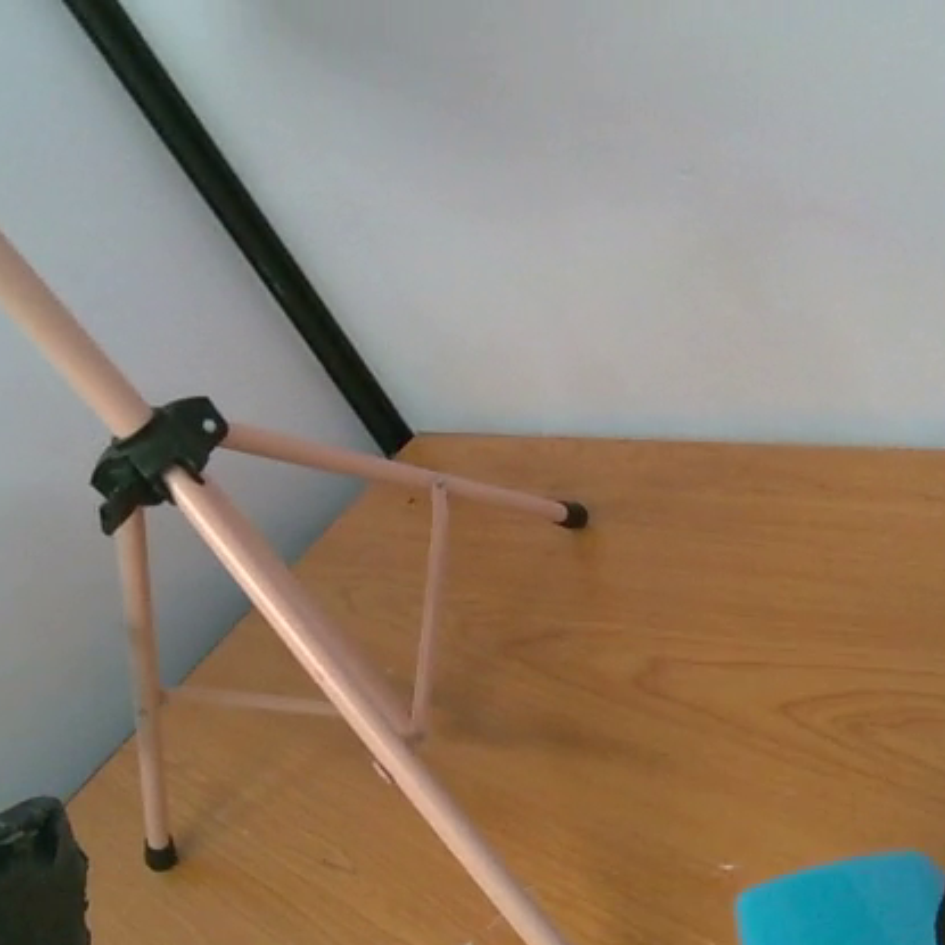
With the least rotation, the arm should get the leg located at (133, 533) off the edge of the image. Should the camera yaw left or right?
right
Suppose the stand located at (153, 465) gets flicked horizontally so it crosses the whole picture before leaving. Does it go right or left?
right
